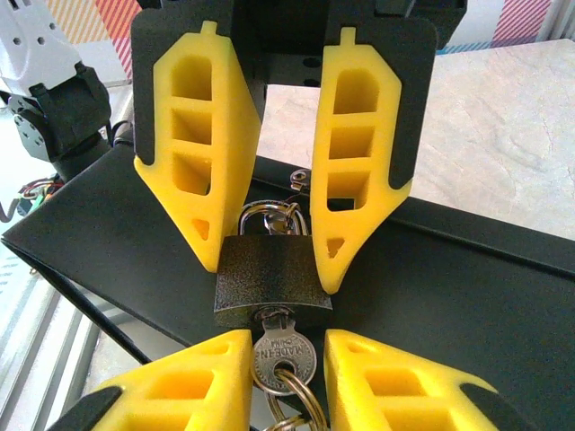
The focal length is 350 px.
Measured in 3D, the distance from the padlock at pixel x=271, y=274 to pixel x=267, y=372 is 2.5 cm.
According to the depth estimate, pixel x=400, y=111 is 8.4 cm from the camera.
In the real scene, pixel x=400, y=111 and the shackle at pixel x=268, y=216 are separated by 6.0 cm, point to point.
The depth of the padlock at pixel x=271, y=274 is 9.8 cm.
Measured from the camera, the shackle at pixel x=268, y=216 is 12.7 cm away.
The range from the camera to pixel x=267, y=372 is 9.2 cm.
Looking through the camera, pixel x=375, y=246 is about 12.5 cm away.
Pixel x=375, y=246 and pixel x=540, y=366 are 5.6 cm apart.
